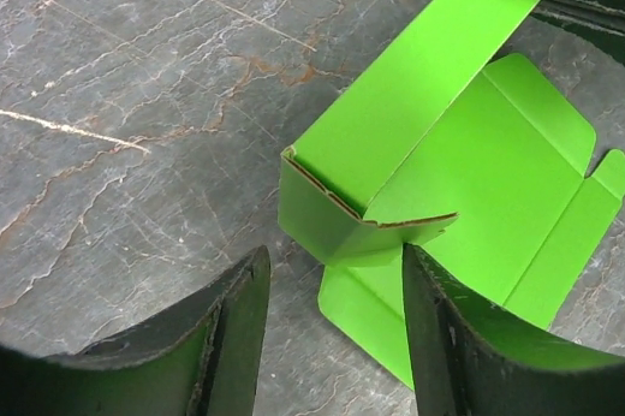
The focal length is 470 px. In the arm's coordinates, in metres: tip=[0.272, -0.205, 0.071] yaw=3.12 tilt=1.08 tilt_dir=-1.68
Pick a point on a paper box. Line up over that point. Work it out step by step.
Paper box: at (452, 155)
Spot straight below the gripper: (334, 259)
Gap right in the picture ~ 0.065 m
Gap up in the picture ~ 0.053 m
Picture right, in the arm's axes = (cos(yaw), sin(yaw)) = (cos(3.12), sin(3.12)) = (-1.000, 0.022)
Picture up, in the arm's axes = (-sin(yaw), cos(yaw)) = (-0.022, -1.000)
Move = gap right * picture right + gap up * picture up = 0.065 * (-1.000, 0.022) + 0.053 * (-0.022, -1.000) = (-0.066, -0.052) m
New position = tip + move = (0.272, -0.205) + (-0.066, -0.052) = (0.206, -0.257) m
Distance to move = sqrt((-0.066)**2 + (-0.052)**2) = 0.084 m
Lined up to begin with (within 0.02 m)? 0.084 >= 0.02, so no
